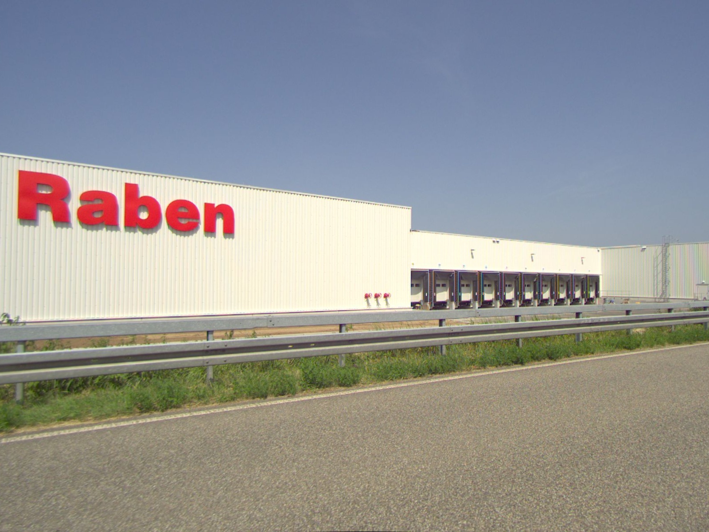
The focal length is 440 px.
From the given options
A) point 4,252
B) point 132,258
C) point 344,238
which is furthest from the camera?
point 344,238

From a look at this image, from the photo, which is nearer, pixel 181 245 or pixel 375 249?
pixel 181 245

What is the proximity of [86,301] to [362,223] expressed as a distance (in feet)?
56.5

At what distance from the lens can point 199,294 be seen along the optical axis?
2491cm

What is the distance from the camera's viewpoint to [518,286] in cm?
5733

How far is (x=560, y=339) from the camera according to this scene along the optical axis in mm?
9549

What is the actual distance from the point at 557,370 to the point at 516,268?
5371 cm

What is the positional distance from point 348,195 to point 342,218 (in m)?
1.64

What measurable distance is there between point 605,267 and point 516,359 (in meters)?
71.2

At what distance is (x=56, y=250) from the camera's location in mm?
21362

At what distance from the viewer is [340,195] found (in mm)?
30091

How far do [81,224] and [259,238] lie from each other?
30.0ft

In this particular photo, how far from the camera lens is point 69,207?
21.7 m

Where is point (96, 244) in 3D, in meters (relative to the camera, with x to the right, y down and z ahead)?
(-12.94, -1.05, 22.26)

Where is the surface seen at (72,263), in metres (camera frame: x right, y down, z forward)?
(-13.77, -0.13, 21.70)

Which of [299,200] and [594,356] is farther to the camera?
[299,200]

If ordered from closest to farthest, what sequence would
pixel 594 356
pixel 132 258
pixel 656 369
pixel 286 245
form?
1. pixel 656 369
2. pixel 594 356
3. pixel 132 258
4. pixel 286 245

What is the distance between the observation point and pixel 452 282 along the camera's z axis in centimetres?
5033

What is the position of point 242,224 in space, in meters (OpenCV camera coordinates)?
(-6.69, -2.37, 26.32)

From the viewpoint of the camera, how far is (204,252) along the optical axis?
25.1m

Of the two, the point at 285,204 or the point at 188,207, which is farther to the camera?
the point at 285,204

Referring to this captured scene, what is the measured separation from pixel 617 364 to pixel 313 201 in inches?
927

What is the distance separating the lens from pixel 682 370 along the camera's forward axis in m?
6.73
